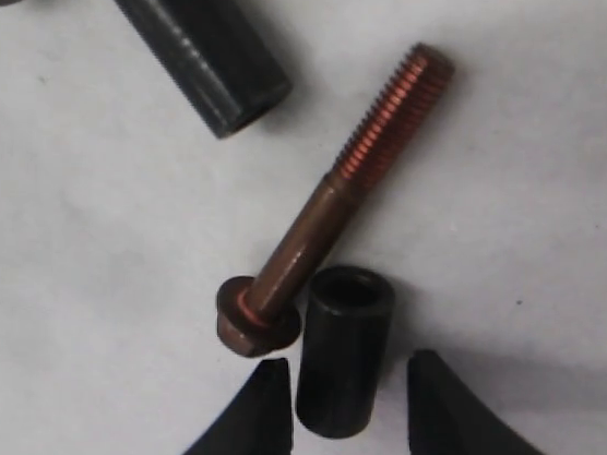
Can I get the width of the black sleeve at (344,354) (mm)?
16 mm
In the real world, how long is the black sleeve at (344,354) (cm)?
3.6 cm
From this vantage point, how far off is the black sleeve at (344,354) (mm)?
103 mm
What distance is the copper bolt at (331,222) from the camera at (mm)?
101 mm
